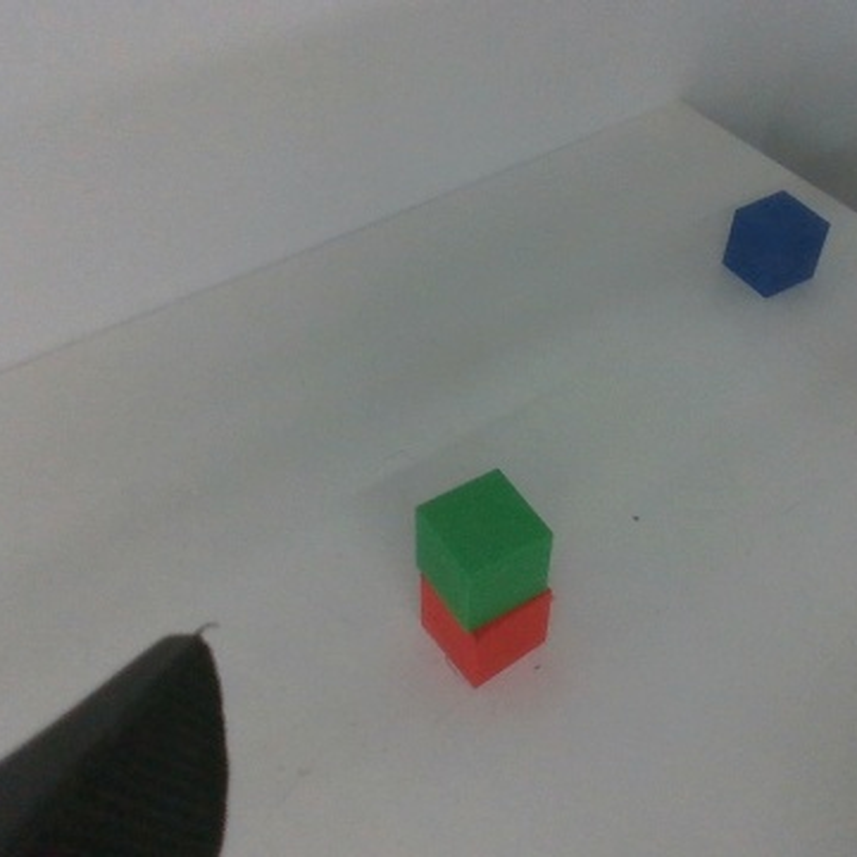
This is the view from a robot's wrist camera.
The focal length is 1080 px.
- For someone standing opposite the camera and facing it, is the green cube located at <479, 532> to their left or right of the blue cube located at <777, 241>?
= right
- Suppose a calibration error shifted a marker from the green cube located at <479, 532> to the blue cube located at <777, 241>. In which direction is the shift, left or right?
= right
